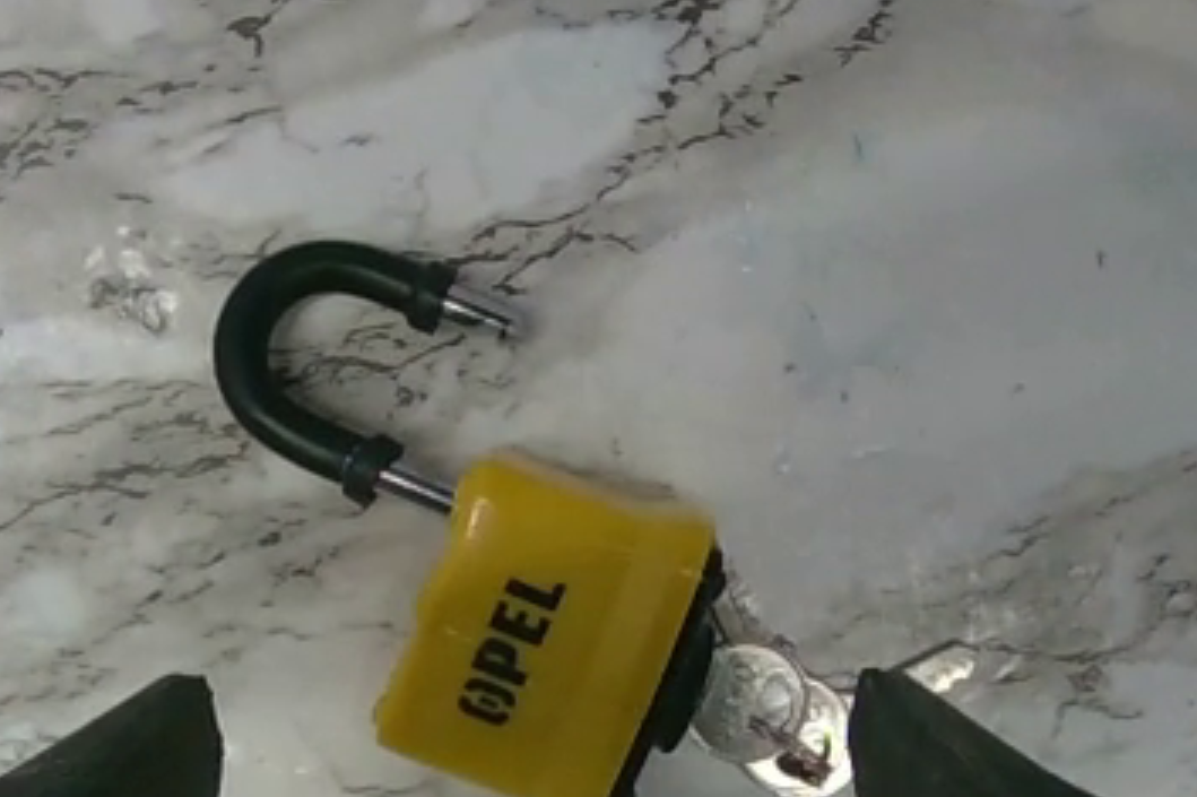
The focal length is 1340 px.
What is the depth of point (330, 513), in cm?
20.1
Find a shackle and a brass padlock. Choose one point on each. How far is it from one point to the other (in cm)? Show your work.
Shackle: pixel (418, 289), depth ≈ 19.0 cm
Brass padlock: pixel (567, 649), depth ≈ 17.9 cm
Difference across the image ≈ 5.5 cm
Depth difference = 19.0 - 17.9 = 1.1 cm
Total distance = √(difference across the image² + depth difference²) = √(5.5² + 1.1²) = 5.6 cm
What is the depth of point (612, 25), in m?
0.195
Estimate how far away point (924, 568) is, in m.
0.213
